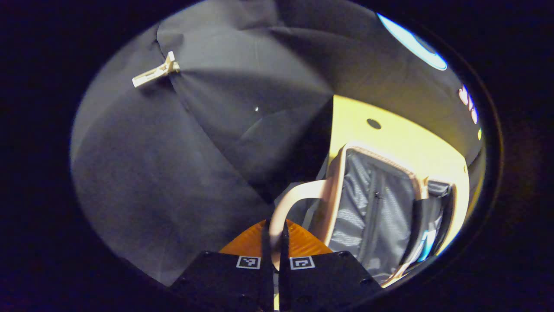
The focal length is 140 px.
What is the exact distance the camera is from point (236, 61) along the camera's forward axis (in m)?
0.22

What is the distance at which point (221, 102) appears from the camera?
28.9 cm

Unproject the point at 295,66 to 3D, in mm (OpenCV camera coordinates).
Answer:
(38, -261, 278)

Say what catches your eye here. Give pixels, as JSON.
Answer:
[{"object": "wooden table", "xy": [402, 138]}, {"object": "suitcase", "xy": [372, 203]}]

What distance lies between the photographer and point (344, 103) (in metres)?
0.38

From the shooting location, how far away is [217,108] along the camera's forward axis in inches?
11.49

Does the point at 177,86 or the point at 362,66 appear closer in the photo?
the point at 177,86

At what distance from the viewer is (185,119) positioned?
0.25 metres

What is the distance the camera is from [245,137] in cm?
40.7

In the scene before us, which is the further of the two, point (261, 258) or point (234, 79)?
point (234, 79)

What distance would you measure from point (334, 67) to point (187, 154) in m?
0.44

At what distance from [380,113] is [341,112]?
6.67 inches

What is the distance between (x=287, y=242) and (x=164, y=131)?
0.30 m

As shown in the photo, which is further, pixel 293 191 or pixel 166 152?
pixel 166 152

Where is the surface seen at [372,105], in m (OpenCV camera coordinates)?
(0.321, -0.210, 0.377)

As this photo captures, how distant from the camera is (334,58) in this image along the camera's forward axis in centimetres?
23.5

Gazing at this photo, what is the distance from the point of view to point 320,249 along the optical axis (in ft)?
0.24

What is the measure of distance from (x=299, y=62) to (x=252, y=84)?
135 millimetres
